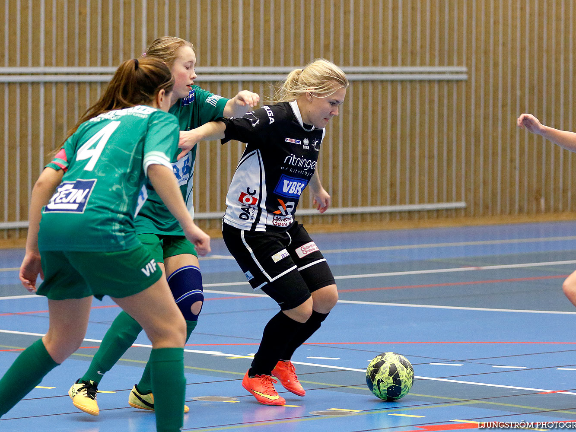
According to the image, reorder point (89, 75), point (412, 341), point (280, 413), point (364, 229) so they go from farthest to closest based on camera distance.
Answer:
point (364, 229) → point (89, 75) → point (412, 341) → point (280, 413)

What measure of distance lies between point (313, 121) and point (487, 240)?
18804mm

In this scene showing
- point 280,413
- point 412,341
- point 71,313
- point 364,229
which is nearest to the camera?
point 71,313

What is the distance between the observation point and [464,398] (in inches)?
361

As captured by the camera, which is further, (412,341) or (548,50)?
(548,50)

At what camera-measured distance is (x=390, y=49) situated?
3204cm

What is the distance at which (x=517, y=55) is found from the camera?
35044 millimetres

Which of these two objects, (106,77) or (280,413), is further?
(106,77)

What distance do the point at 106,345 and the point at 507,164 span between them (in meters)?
26.7

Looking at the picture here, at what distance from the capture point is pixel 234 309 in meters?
16.0

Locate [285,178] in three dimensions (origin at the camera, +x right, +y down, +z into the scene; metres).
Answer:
(-0.01, -0.19, 9.66)

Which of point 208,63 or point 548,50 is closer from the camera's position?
point 208,63

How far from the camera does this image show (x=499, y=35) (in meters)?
34.4

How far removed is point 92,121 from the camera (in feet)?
23.6

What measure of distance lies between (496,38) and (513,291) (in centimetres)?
1700

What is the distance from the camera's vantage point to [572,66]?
36.5 meters

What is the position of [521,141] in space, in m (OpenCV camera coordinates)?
(4.26, -1.36, 35.42)

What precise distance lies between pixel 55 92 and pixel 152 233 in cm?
1800

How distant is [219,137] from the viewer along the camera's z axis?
924 cm

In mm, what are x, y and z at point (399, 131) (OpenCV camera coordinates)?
(1881, -1420, 32693)

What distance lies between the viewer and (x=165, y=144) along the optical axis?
6800 mm

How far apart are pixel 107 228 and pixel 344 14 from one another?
2483 centimetres

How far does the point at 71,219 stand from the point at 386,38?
2560 centimetres
